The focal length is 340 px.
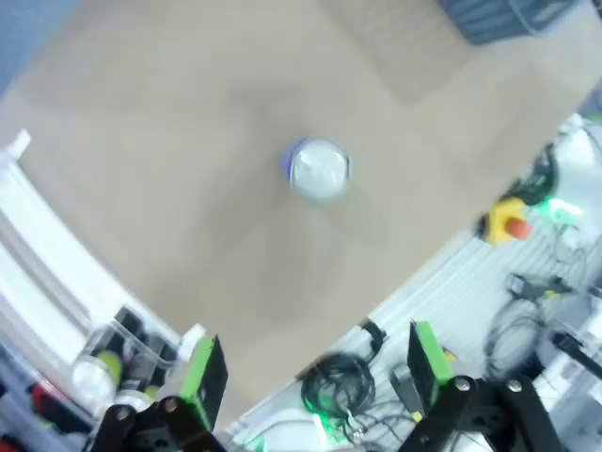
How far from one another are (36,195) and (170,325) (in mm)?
257

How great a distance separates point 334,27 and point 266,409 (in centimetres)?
68.1

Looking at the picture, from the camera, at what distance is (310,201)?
1.346 ft

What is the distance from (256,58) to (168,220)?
217mm

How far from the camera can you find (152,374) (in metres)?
0.341

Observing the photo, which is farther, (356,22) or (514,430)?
(356,22)

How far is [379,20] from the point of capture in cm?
35.5

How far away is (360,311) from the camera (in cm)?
46.3

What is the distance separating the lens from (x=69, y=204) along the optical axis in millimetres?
368

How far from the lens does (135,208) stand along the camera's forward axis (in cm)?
38.3

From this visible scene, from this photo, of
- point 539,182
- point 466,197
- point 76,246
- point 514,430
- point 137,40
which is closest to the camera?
point 514,430

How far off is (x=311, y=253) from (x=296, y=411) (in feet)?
1.317

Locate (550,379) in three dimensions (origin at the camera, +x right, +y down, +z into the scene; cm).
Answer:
(62.5, 37.2, 63.6)

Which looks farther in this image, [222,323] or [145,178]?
[222,323]

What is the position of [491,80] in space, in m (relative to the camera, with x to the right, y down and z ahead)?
(0.264, -0.210, 0.393)

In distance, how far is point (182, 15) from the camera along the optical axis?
1.071 feet

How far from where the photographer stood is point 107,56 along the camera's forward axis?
1.071 feet

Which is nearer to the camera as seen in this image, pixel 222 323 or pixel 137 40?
pixel 137 40

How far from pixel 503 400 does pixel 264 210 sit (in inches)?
13.69

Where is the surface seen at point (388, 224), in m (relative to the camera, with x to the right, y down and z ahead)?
(0.113, -0.009, 0.433)

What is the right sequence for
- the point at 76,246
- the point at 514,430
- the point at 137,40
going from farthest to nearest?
the point at 76,246
the point at 137,40
the point at 514,430

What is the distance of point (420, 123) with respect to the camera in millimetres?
400

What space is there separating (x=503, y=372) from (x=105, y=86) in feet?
3.313
